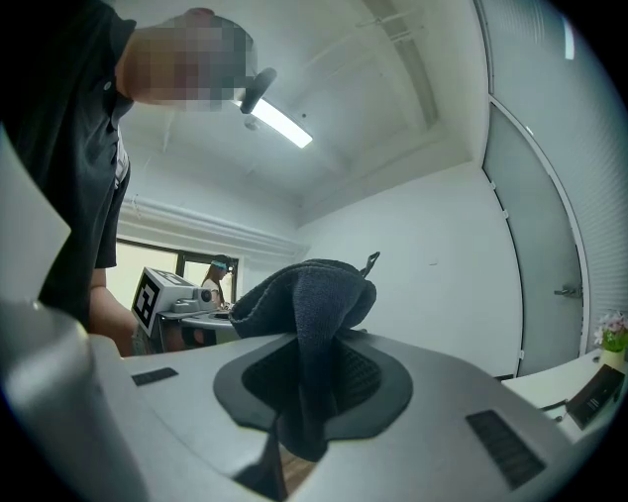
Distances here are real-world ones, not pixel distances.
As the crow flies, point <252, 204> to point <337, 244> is 167 centimetres.
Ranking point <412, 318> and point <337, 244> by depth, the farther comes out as point <337, 244>.
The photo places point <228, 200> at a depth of 225 centimetres.
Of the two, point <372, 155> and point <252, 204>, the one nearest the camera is point <372, 155>.
